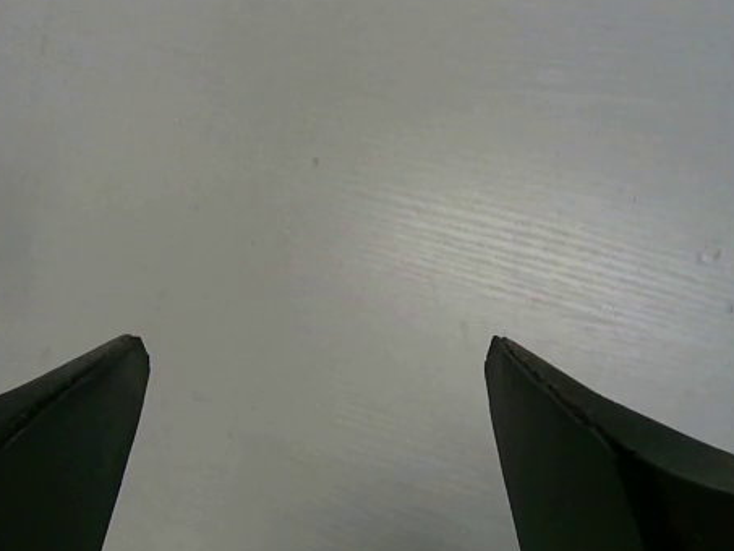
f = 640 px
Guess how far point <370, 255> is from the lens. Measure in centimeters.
Roughly 30.7 cm.
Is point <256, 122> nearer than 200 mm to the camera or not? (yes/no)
No.
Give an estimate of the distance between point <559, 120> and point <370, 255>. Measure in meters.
Roughly 0.107 m.
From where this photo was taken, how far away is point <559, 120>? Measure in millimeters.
Roughly 294 mm.
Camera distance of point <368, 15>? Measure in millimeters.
Roughly 331 mm.
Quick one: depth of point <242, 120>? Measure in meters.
Roughly 0.341 m.
